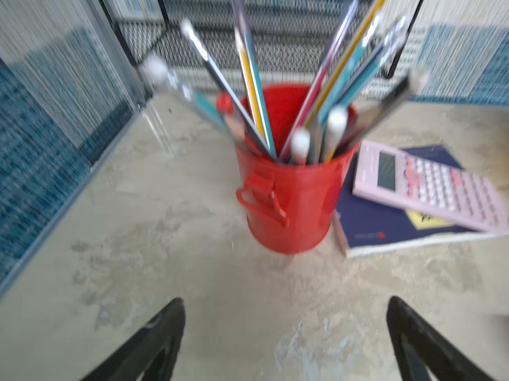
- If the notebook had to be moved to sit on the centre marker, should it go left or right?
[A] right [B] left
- [B] left
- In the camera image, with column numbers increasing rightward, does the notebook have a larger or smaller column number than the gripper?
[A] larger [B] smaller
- [A] larger
